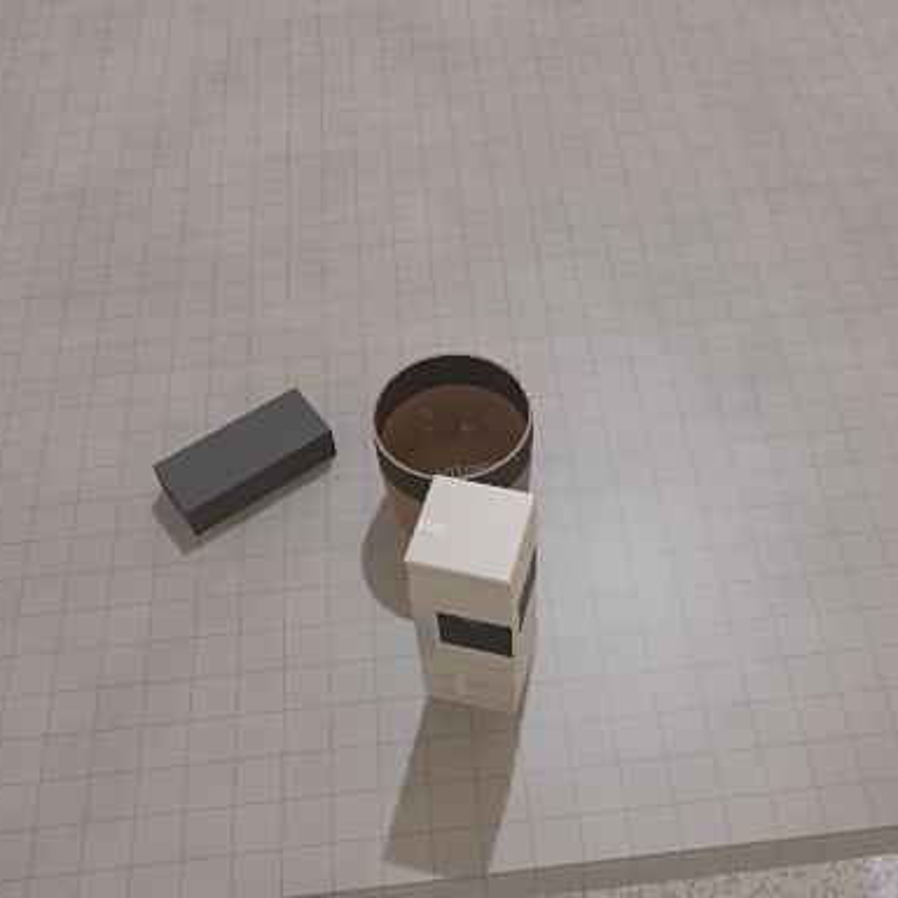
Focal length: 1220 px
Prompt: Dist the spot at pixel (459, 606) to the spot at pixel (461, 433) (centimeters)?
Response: 14 cm.

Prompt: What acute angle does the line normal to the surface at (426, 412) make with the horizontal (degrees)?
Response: 3°.

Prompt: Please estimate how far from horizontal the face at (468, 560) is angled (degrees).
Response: 1°.

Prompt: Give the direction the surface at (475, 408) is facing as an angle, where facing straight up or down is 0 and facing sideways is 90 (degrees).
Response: 87°.

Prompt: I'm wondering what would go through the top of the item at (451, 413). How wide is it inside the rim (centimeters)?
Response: 6 cm.

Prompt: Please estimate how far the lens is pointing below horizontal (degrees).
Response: 54°.

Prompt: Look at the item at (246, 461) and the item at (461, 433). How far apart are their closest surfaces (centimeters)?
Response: 3 cm.

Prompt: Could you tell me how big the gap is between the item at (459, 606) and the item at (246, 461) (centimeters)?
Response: 9 cm.

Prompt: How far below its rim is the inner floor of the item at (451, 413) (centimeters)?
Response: 5 cm.

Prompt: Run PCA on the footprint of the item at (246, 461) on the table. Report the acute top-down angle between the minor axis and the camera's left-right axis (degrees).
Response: 59°.

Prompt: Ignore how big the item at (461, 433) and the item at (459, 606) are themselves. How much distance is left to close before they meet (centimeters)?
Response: 3 cm.

